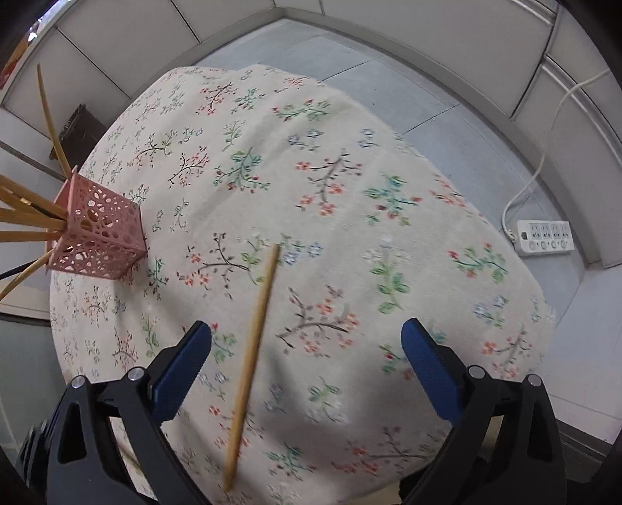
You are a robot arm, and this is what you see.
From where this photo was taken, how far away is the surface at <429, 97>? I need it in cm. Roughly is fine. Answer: Roughly 47 cm from the viewpoint.
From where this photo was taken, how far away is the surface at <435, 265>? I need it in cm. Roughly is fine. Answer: Roughly 15 cm from the viewpoint.
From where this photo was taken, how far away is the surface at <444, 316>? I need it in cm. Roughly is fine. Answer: Roughly 14 cm from the viewpoint.
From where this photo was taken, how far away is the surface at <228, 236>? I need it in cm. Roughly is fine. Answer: Roughly 19 cm from the viewpoint.
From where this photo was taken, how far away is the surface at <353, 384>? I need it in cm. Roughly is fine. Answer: Roughly 14 cm from the viewpoint.
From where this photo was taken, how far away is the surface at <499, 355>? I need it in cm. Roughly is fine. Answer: Roughly 12 cm from the viewpoint.
